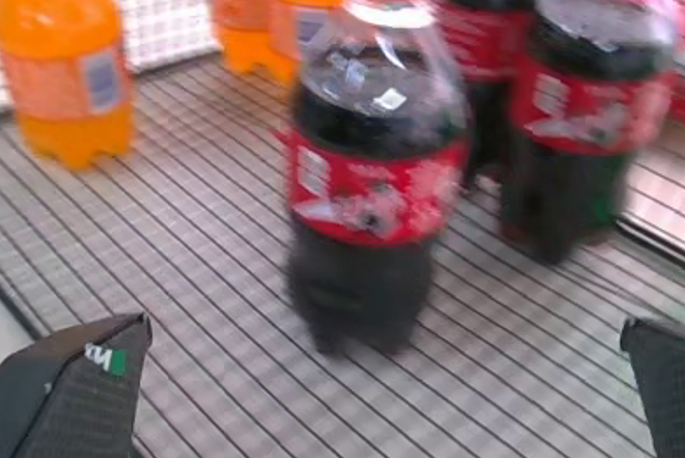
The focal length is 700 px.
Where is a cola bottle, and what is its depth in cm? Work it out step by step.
Location: (591, 93)
Edge pixels: (525, 50), (670, 88)
Apparent span = √((670 − 525)² + (88 − 50)²) = 150 px
Actual span ≈ 6.0 cm
Distance from the camera = focal length × actual span ÷ apparent span = 700 × 6.0 ÷ 150 = 28.0 cm
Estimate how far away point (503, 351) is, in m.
0.30
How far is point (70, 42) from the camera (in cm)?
32.3
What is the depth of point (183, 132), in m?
0.42
